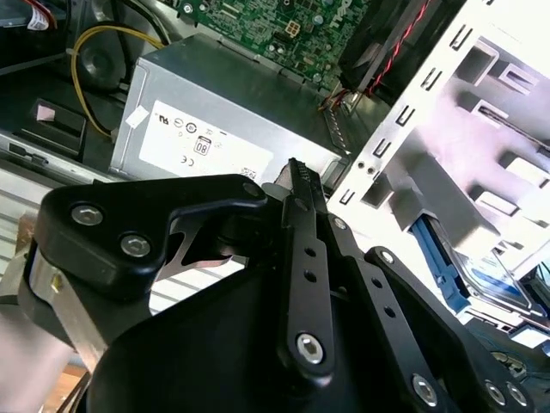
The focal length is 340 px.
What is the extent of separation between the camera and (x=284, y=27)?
302mm

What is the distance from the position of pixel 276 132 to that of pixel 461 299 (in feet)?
0.684

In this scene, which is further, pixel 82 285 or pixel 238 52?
pixel 238 52

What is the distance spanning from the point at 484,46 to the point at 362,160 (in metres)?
0.182

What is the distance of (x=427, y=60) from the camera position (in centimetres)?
17.0

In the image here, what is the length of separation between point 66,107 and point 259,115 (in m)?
0.124

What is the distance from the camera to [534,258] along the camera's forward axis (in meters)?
0.452

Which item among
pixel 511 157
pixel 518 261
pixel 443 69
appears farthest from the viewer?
pixel 518 261

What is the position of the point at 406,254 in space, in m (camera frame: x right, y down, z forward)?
(0.178, 0.067, 0.455)

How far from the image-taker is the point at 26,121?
0.697 feet

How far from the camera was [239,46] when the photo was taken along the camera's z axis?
32.1 centimetres

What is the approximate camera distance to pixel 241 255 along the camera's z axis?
0.371 ft

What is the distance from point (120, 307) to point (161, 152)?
160 millimetres

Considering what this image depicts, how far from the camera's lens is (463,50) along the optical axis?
0.547ft

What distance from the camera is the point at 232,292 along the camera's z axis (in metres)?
0.081

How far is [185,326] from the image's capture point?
0.067m

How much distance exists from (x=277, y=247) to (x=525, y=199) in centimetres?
41.3

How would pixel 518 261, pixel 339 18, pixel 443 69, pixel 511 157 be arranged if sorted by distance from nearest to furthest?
pixel 443 69
pixel 339 18
pixel 511 157
pixel 518 261

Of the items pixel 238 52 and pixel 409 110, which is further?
pixel 238 52

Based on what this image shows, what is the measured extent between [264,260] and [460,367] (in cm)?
6.1

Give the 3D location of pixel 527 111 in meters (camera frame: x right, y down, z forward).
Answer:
(0.258, -0.094, 0.343)

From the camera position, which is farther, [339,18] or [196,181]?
[339,18]

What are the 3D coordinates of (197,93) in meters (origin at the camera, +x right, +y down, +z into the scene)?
(-0.045, -0.064, 0.198)
